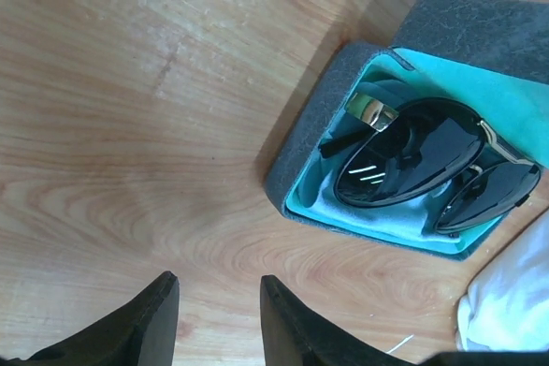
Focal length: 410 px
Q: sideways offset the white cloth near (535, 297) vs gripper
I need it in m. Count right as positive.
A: 0.214
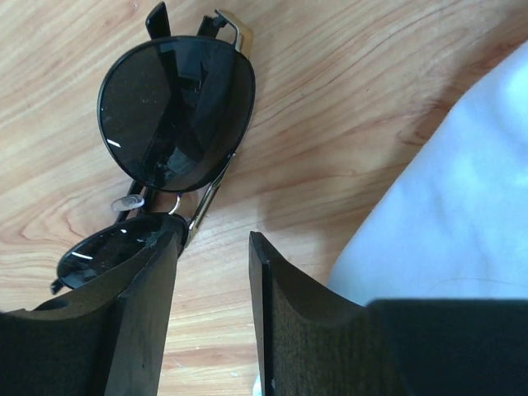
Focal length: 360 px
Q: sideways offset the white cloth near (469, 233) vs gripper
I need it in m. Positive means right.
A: 0.074
